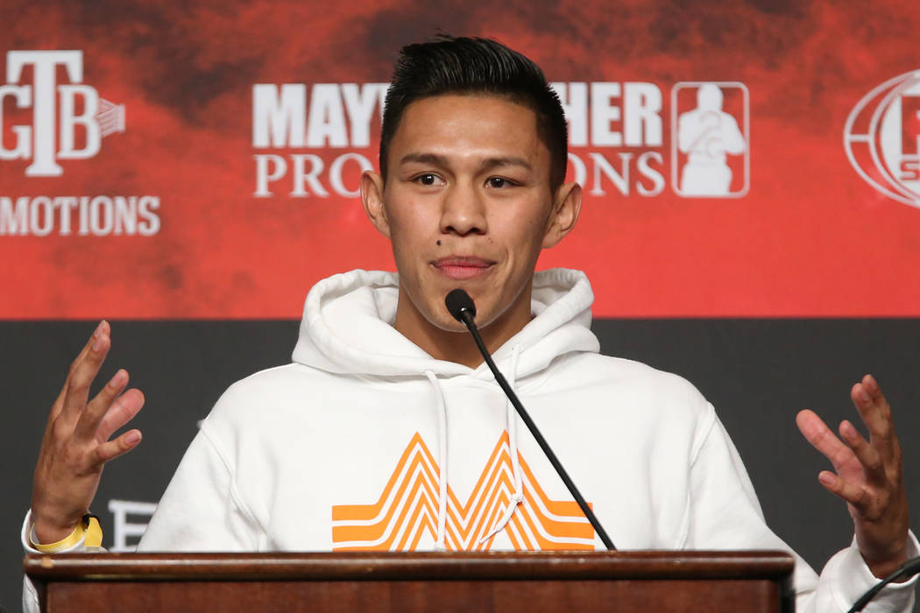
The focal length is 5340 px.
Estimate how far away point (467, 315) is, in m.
4.520
